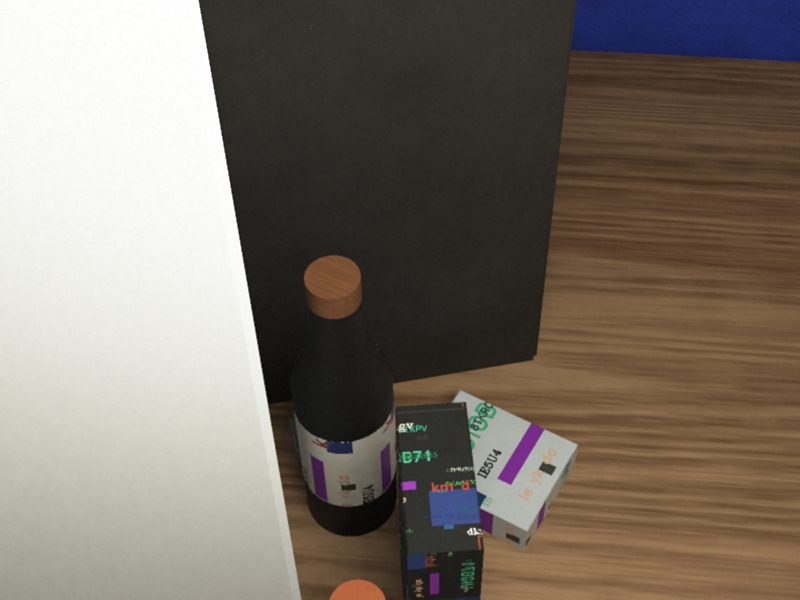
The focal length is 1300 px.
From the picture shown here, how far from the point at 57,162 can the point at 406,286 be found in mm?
524

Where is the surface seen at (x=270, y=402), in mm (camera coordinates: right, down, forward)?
(-91, 72, 914)

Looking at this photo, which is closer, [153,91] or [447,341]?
[153,91]

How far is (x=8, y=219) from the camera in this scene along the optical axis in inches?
13.30

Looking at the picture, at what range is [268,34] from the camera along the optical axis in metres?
0.662

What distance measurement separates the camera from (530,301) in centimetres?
88.0

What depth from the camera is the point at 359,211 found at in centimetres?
77.8

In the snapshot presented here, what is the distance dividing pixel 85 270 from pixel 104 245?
0.011 meters

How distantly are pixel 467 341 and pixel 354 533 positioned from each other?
0.155m

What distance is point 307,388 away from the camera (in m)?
0.739

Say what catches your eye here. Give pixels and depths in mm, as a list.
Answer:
- box (438, 504): 656 mm

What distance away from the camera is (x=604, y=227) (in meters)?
1.013

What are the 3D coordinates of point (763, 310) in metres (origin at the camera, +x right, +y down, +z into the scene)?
(0.268, 0.008, 0.960)

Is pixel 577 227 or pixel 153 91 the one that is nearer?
pixel 153 91

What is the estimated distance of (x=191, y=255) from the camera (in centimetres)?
36.4

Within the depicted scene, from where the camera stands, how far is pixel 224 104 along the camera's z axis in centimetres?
69.2

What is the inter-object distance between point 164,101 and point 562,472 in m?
0.577

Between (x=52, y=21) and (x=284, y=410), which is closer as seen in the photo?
(x=52, y=21)
